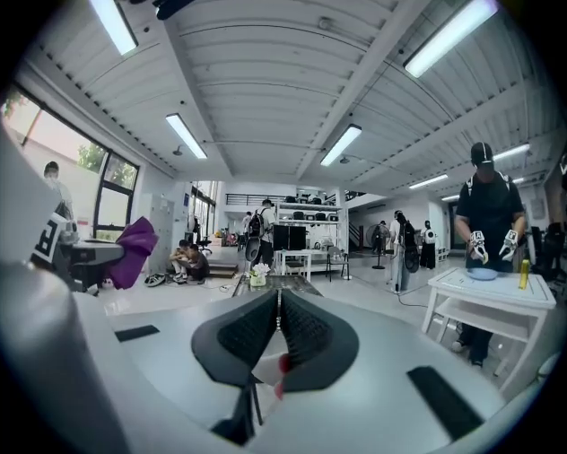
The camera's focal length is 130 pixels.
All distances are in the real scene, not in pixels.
Please determine how far apart the point at [380, 167] and the point at [260, 173] are.
3.39 m

Please tell me the depth of the point at [268, 99] as seen from the camera.
1.45 m

Estimate, in the real 3D scene, the distance from the point at [294, 131] to the point at [231, 152].
1.57 m

Estimate the distance between the camera and the point at [231, 152].
2.80 m

